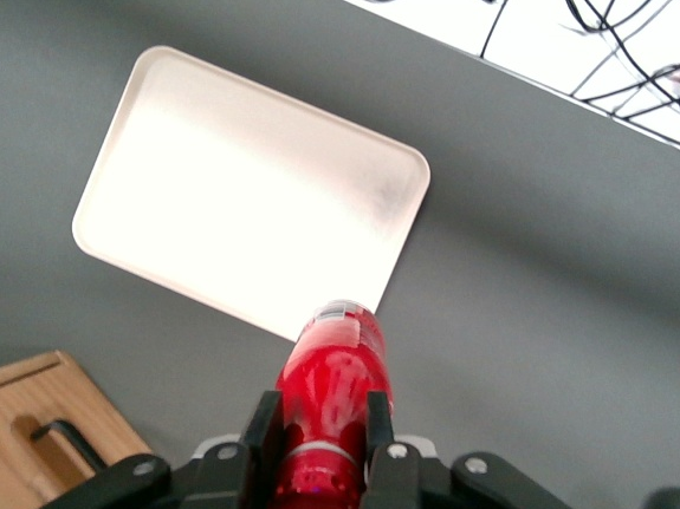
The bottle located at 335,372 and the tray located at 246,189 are 43.0 cm apart.
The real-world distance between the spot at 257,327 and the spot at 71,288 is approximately 23.5 cm.
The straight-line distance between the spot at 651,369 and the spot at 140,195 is 66.2 cm.
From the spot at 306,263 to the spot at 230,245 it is 9.6 cm.
